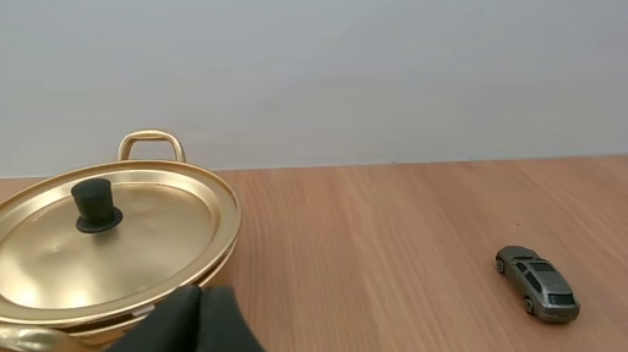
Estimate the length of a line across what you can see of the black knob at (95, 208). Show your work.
True size ≈ 3.2 cm
Edge pixels: (85, 179), (103, 230)
Apparent size = sqrt((103 - 85)^2 + (230 - 179)^2) = 54 px
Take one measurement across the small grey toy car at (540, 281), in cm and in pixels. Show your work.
True size ≈ 2.6 cm
Edge pixels: (523, 294), (556, 271)
Apparent size = sqrt((556 - 523)^2 + (294 - 271)^2) = 40 px
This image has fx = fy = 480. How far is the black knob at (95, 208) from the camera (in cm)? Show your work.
Depth = focal length * true size / apparent size = 480 * 3.2 / 54 = 28.4 cm
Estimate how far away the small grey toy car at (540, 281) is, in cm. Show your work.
Depth = focal length * true size / apparent size = 480 * 2.6 / 40 = 31.2 cm
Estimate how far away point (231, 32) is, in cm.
43.4
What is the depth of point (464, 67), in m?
0.446
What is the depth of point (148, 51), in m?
0.444
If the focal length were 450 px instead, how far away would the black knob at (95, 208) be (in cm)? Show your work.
Depth = focal length * true size / apparent size = 450 * 3.2 / 54 = 26.7 cm
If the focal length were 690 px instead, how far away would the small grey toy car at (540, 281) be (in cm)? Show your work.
Depth = focal length * true size / apparent size = 690 * 2.6 / 40 = 44.9 cm
